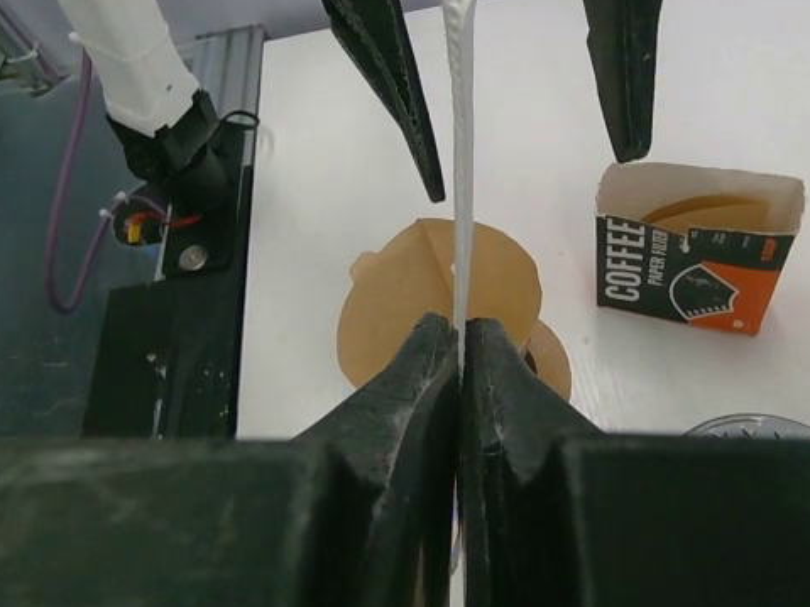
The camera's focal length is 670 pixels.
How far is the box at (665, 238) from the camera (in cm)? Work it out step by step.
Physical size ~ 13.0 cm
Opposite edges: (597, 227), (785, 258)
Apparent size = sqrt((785 - 597)**2 + (258 - 227)**2) = 191 px
Distance from the camera = focal length * physical size / apparent size = 670 * 13.0 / 191 = 45.6 cm
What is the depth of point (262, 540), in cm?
3.0
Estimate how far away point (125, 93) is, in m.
0.535
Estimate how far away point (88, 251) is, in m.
0.687
